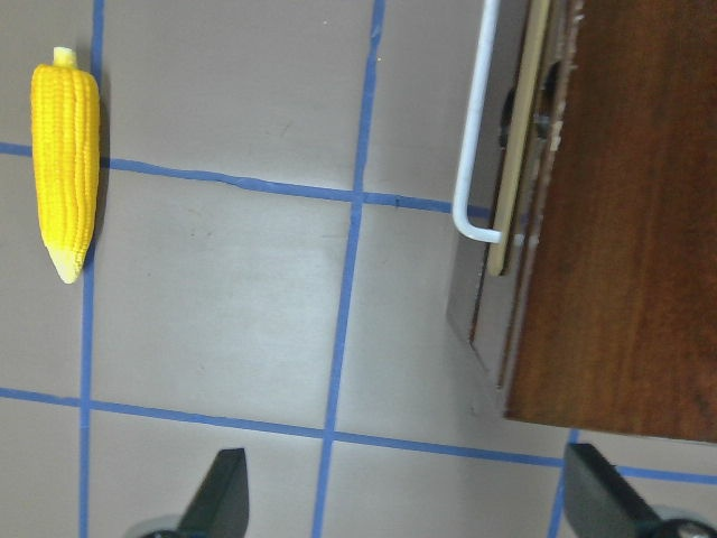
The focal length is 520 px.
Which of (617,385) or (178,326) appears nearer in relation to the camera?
(617,385)

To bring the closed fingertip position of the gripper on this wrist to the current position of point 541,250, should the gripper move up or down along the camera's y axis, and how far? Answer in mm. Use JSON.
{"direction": "up", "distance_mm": 68}

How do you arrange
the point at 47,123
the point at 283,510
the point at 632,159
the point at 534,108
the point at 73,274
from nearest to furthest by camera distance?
the point at 632,159
the point at 534,108
the point at 47,123
the point at 73,274
the point at 283,510

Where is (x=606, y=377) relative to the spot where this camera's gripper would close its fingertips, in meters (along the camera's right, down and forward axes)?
(0.126, 0.004, 0.134)

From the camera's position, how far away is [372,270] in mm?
485

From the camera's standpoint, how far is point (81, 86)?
1.395 ft

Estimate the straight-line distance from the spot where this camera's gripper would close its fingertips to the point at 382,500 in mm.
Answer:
410

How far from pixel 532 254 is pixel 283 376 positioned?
299 mm

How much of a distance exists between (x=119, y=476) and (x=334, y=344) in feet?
0.858

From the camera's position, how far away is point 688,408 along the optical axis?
0.976ft

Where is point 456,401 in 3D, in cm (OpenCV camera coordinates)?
(9.1, 13.1, 50.8)

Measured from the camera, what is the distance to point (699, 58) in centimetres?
26.5

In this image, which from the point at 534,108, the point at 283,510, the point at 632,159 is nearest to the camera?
the point at 632,159

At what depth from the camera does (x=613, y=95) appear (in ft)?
0.880

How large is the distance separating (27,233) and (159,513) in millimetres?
308

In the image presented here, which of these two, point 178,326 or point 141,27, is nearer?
point 141,27

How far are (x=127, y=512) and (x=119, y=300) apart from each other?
0.225 meters

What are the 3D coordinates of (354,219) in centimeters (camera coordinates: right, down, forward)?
(-0.8, -4.5, 47.6)

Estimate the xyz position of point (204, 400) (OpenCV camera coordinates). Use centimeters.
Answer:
(-15.6, 13.0, 50.9)

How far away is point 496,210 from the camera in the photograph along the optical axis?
34.7 cm

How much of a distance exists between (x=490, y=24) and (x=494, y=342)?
8.17 inches

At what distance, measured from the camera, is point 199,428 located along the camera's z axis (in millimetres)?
515

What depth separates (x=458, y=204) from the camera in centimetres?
34.3

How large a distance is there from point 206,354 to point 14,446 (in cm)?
22.4

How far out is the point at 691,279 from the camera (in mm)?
285

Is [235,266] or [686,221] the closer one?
[686,221]

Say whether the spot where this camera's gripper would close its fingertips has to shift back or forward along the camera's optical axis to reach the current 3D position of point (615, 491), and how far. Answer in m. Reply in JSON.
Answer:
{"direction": "back", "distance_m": 0.043}
